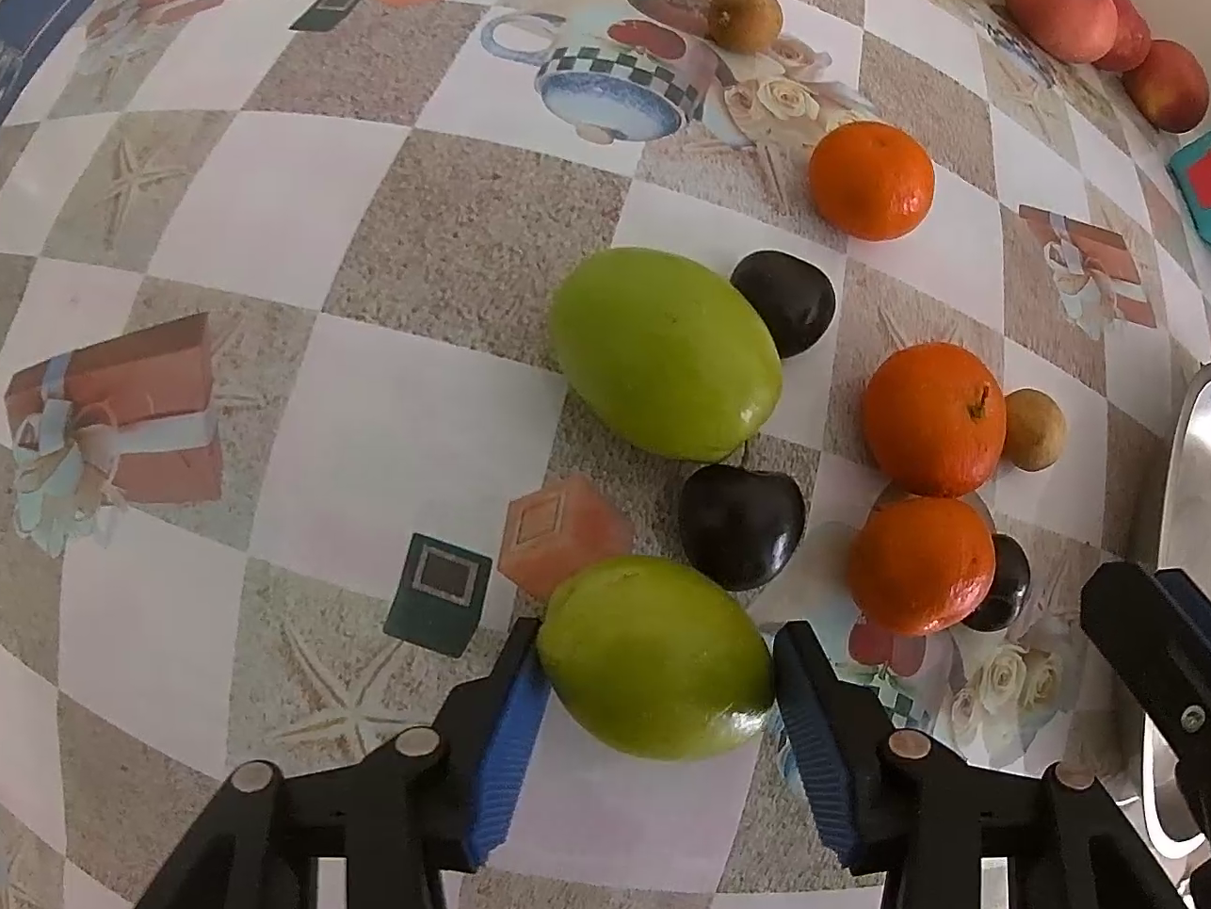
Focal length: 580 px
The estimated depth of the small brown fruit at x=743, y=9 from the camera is five inches.
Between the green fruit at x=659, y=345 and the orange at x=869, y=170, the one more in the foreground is the green fruit.
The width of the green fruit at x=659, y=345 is two inches.
